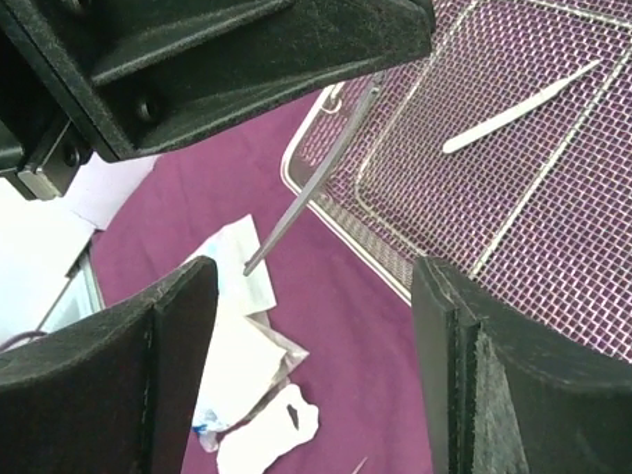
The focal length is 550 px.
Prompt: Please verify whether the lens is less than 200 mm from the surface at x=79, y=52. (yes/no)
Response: yes

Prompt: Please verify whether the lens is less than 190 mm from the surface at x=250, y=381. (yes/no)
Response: no

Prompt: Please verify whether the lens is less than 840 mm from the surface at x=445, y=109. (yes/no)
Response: yes

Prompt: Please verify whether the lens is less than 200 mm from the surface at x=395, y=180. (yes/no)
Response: no

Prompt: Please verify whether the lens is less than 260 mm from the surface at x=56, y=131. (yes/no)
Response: yes

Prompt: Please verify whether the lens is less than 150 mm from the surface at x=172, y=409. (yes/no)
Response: yes

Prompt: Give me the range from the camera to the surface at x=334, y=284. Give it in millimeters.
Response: about 464 mm

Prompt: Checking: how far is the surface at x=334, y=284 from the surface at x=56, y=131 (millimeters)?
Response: about 349 mm

